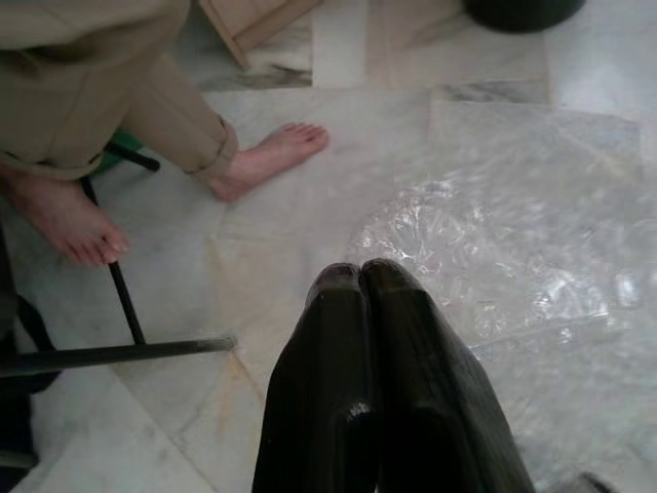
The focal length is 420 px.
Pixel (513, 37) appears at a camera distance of 82.6 cm.
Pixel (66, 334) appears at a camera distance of 83.8 cm.
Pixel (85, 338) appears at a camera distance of 82.5 cm.
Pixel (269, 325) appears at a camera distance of 72.3 cm.
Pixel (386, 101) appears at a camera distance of 81.9 cm.
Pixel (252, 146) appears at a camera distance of 85.6 cm.
